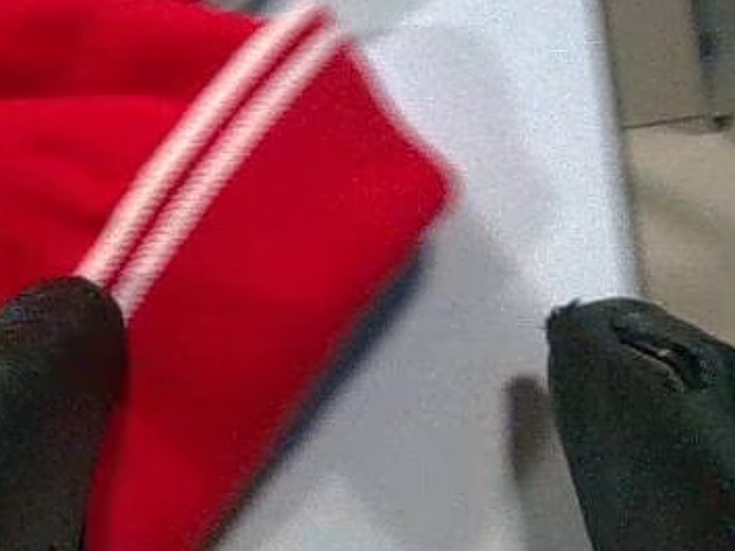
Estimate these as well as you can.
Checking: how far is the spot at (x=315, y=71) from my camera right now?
4.5 in.
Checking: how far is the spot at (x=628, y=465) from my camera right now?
3.4 in.
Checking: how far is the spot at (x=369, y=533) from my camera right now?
4.9 in.
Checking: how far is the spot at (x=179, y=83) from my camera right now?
4.8 in.
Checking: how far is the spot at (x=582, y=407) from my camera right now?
3.9 in.
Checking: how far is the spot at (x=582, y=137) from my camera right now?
6.2 in.
